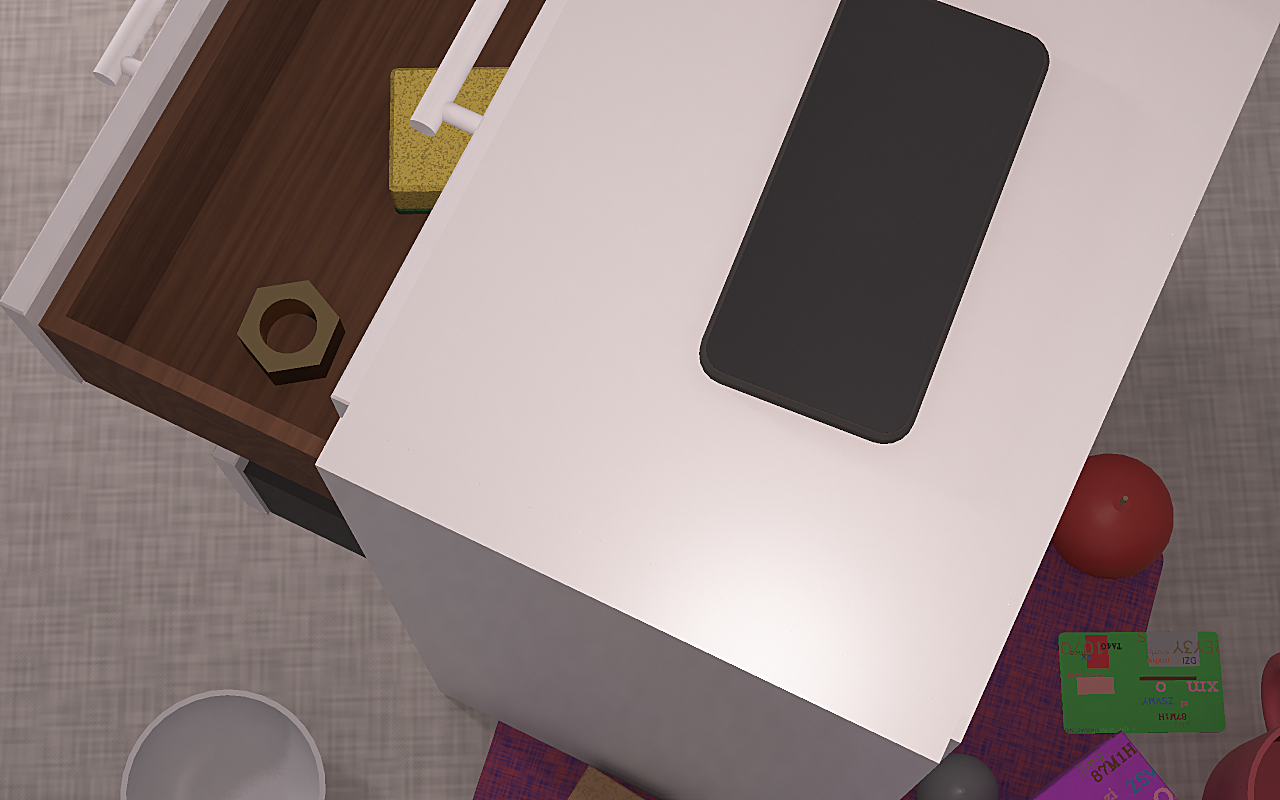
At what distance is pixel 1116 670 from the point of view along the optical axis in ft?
3.929

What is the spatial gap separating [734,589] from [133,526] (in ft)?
1.939

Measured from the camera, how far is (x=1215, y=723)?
46.85 inches

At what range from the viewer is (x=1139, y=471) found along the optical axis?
117.2cm

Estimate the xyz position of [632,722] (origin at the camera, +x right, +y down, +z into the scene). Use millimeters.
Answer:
(-3, 136, 947)

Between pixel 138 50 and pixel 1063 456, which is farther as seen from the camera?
pixel 138 50

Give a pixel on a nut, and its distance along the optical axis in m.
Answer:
(280, 306), 0.971 m

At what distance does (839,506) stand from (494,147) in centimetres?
16.8

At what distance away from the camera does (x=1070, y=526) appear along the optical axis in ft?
3.834

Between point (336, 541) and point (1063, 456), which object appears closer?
point (1063, 456)

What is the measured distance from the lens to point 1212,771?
3.885ft

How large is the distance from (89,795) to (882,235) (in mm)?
633

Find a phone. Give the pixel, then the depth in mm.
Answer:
(875,214), 741 mm

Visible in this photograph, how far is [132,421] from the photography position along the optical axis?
123.7 centimetres

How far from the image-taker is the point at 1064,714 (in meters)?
1.191

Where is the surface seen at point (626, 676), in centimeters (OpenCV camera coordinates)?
(-0.5, 10.3, 83.5)

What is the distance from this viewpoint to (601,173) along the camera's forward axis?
0.754 m

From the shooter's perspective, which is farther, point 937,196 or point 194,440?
point 194,440

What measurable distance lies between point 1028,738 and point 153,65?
0.582 metres
